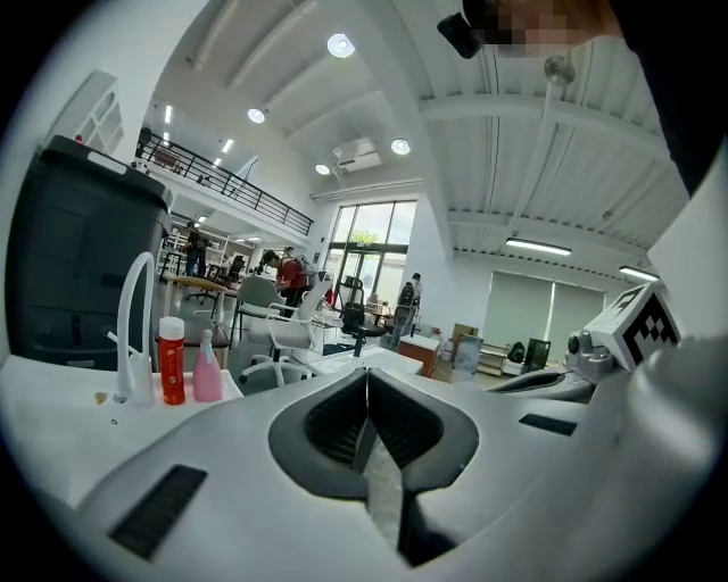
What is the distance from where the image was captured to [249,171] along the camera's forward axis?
4275 millimetres

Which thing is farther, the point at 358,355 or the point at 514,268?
the point at 514,268

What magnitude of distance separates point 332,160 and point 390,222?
124.70 inches

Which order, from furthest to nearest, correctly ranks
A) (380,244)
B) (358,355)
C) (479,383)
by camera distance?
(380,244) > (479,383) > (358,355)

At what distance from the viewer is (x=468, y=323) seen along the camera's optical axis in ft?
13.238

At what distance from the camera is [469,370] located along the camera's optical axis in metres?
3.498

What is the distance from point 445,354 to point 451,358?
18.5 centimetres

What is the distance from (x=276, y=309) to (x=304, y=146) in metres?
6.285

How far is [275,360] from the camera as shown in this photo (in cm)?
128.7

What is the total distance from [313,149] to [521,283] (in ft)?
25.473

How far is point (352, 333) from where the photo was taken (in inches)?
84.73

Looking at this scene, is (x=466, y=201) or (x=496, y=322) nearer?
(x=466, y=201)

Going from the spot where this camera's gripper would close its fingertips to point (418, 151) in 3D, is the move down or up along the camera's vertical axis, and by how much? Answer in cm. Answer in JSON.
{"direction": "up", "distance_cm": 144.8}

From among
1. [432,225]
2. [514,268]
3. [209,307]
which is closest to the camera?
[209,307]

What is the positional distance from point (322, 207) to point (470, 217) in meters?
5.966

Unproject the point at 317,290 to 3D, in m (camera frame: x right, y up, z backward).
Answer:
(-0.402, -0.021, -1.431)

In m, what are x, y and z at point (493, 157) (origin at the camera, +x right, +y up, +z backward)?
(1.411, 1.444, -1.355)

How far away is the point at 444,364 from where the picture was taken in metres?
3.636

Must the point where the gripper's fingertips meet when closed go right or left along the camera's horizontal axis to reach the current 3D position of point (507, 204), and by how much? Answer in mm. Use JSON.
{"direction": "right", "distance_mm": 2141}

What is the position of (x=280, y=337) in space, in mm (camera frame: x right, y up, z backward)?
(-586, -341, -1095)

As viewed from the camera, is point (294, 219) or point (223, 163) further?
point (294, 219)

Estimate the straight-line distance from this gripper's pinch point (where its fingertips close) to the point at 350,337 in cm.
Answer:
228.9

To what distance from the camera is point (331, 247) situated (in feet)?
21.353

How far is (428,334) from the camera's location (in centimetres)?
425.4

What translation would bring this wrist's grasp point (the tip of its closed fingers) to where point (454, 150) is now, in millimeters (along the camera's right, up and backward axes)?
(1000, 1609, -1393)

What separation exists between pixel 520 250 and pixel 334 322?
451.3 cm

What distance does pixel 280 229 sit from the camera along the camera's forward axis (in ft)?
18.623
